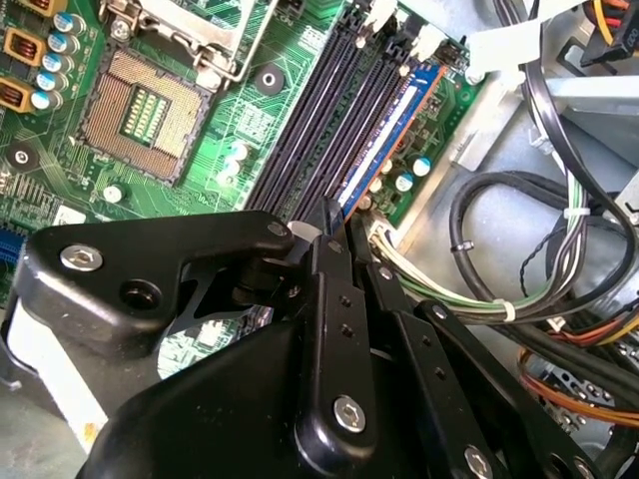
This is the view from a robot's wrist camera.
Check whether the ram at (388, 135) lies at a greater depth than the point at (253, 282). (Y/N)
Y
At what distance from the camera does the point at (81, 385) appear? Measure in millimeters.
~62 mm
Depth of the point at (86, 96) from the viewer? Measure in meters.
~0.155 m
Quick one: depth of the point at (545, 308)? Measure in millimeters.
~157 mm
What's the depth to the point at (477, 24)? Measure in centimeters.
~16.6 cm
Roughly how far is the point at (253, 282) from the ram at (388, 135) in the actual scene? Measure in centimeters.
~8.4 cm
